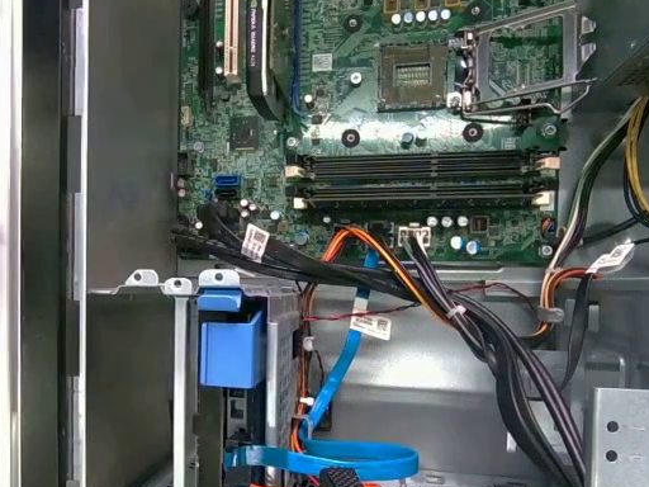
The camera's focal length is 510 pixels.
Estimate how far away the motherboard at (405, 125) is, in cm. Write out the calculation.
Real size: about 24.5 cm
Endpoints: (181, 125), (564, 125)
Apparent size = 564 - 181 = 383 px
Depth = focal length * real size / apparent size = 510 * 24.5 / 383 = 32.6 cm
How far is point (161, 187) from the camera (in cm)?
32.2
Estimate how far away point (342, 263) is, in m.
0.303
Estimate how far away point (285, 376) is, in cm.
23.9
